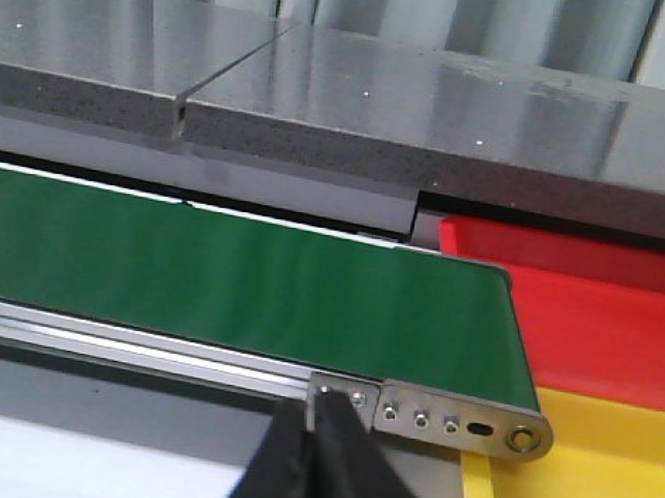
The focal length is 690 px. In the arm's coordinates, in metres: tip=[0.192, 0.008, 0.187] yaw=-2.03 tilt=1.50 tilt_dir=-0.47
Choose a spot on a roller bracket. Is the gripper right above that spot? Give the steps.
Roller bracket: pixel (460, 425)
Where the gripper would land: below the picture
Gap right in the picture ≈ 0.084 m
Gap up in the picture ≈ 0.169 m
Picture right, in the arm's axes = (cos(yaw), sin(yaw)) = (cos(-2.03), sin(-2.03)) = (-0.443, -0.896)
Picture up, in the arm's axes = (-sin(yaw), cos(yaw)) = (0.896, -0.443)
Move = gap right × picture right + gap up × picture up = 0.084 × (-0.443, -0.896) + 0.169 × (0.896, -0.443) = (0.114, -0.150) m
New position = tip + move = (0.192, 0.008) + (0.114, -0.150) = (0.306, -0.142) m
Length of the move = √(0.114² + (-0.150)²) = 0.188 m
Lined up (within 0.02 m)? 0.188 ≥ 0.02, so no
